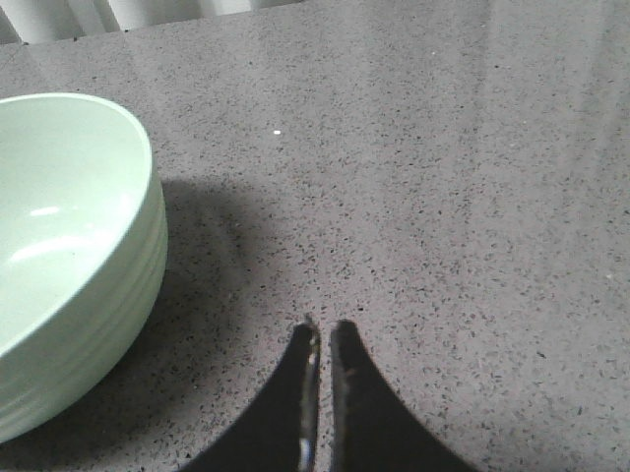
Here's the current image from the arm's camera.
The estimated depth of the point at column 326, row 136 from the camera is 0.369 m.
The point at column 538, row 26 sits 0.434 m from the camera.
Relative to the camera, the point at column 543, row 138 sits at a depth of 0.330 m.
Relative to the camera, the point at column 469, row 439 sits at a depth of 0.204 m.
The point at column 452, row 323 is at a depth of 0.243 m.
From the camera's viewpoint, the farther of the point at column 119, row 110 and the point at column 575, row 28 is the point at column 575, row 28.
